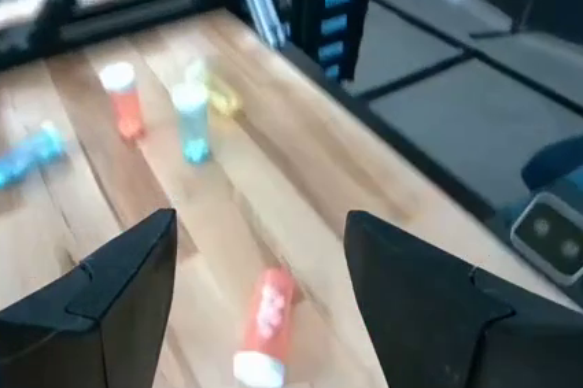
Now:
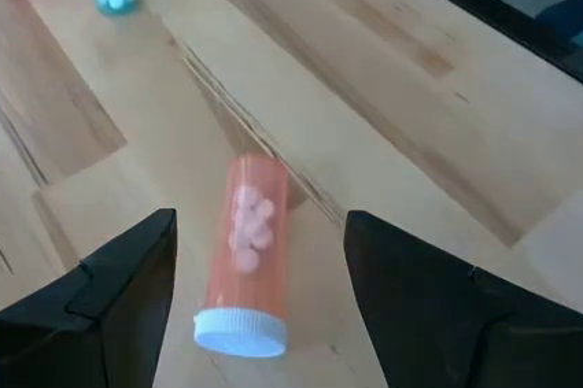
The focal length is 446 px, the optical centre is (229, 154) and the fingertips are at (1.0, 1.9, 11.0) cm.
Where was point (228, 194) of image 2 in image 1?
[258, 291]
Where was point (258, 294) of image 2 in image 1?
[270, 349]
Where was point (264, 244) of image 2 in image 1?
[276, 323]
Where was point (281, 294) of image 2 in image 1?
[284, 352]
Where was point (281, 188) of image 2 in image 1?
[290, 290]
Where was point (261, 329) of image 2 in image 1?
[271, 367]
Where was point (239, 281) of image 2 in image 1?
[260, 341]
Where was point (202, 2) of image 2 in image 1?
[251, 158]
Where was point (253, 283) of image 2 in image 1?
[268, 342]
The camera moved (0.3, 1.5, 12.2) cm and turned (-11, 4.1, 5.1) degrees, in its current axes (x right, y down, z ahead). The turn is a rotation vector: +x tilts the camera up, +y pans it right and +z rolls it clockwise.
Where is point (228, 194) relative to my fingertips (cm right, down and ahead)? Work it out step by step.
Match in image 1: (258, 291)
Lens distortion: small
Corrected for the turn = (258, 291) rotated by (11, -4.1, -5.1) degrees = (233, 200)
Shift in y = 200 - 194 = 6 px, too small to triangulate
Depth: about 16.3 cm
Right of the camera = (x - centre x) * depth / focal length = (228 - 229) * 16.3 / 446 = 0.0 cm
Down from the camera = (y - centre y) * depth / focal length = (194 - 154) * 16.3 / 446 = 1.5 cm
From the fingertips = (right, down, depth) - fingertips = (0.0, 1.5, 16.3) - (1.0, 1.9, 11.0) = (-1.0, -0.4, 5.3) cm
Between the fingers? no
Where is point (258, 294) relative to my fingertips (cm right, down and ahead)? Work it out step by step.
Match in image 1: (270, 349)
Lens distortion: too large to triangulate
Depth: about 13.0 cm
Right of the camera = (x - centre x) * depth / focal length = (258 - 229) * 13.0 / 446 = 0.8 cm
Down from the camera = (y - centre y) * depth / focal length = (294 - 154) * 13.0 / 446 = 4.1 cm
From the fingertips = (right, down, depth) - fingertips = (0.8, 4.1, 13.0) - (1.0, 1.9, 11.0) = (-0.2, 2.2, 2.0) cm
Between the fingers? no
